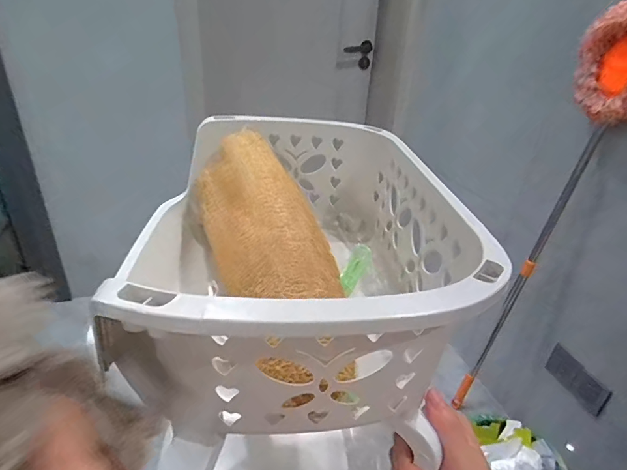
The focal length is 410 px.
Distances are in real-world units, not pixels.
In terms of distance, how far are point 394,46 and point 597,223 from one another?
3.677 feet

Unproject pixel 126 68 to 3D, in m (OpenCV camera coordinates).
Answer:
(-0.545, -0.487, 1.242)

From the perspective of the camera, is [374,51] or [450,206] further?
[374,51]

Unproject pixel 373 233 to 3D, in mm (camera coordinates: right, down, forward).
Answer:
(75, -2, 501)

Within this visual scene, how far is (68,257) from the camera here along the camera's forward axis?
1513 mm

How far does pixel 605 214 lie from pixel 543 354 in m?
0.47

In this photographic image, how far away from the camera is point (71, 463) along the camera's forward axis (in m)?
0.17

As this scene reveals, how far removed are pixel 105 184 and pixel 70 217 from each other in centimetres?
20.0

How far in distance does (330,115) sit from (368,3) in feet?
1.59

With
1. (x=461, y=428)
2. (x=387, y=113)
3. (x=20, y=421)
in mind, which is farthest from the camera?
(x=387, y=113)

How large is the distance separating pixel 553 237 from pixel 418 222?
0.94 meters

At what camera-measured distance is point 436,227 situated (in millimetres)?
330

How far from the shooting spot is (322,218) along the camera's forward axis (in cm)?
56.0

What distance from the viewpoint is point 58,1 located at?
1.15 metres

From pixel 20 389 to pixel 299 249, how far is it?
18.2 centimetres

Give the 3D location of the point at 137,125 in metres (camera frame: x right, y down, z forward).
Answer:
(-0.545, -0.340, 1.313)

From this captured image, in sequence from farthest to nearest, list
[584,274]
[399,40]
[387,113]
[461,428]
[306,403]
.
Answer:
[387,113] → [399,40] → [584,274] → [461,428] → [306,403]

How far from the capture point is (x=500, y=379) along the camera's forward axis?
4.273 ft

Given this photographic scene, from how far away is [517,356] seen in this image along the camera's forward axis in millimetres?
1260

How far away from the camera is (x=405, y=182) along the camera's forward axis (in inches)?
16.37

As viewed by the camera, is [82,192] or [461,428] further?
[82,192]

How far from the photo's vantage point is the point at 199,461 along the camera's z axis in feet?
0.87

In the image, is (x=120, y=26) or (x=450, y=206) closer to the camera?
(x=450, y=206)
